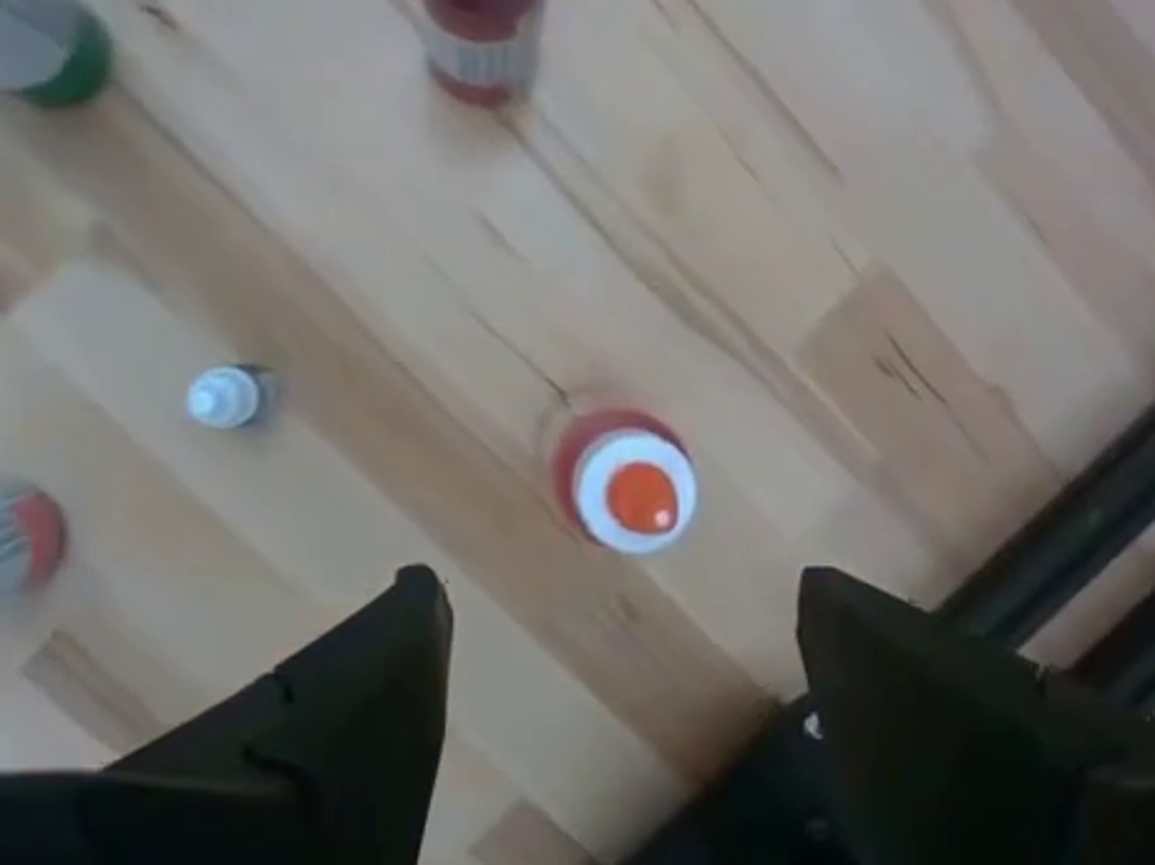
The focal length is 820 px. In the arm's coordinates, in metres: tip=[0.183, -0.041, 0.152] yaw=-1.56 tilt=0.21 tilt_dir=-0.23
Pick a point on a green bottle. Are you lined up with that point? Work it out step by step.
Green bottle: at (23, 46)
Going straight down, the gripper lands at: (556, 434)
Gap right in the image ~ -0.141 m
Gap up in the image ~ 0.108 m
Image right, in the arm's axes = (cos(yaw), sin(yaw)) = (cos(-1.56), sin(-1.56)) = (0.011, -1.000)
Image up, in the arm's axes = (-sin(yaw), cos(yaw)) = (1.000, 0.011)
Move = gap right * image right + gap up * image up = -0.141 * (0.011, -1.000) + 0.108 * (1.000, 0.011) = (0.106, 0.142) m
Target = tip + move = (0.183, -0.041) + (0.106, 0.142) = (0.289, 0.101) m
Distance to move = sqrt(0.106**2 + 0.142**2) = 0.177 m
Lined up (within 0.02 m)? 0.177 >= 0.02, so no
